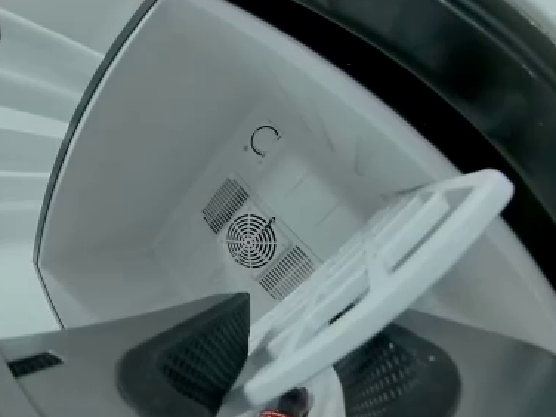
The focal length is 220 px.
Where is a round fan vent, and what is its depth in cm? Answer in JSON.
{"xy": [250, 237], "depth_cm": 31.7}
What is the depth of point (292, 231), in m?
0.302
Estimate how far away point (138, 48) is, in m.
0.143
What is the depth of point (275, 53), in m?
0.106
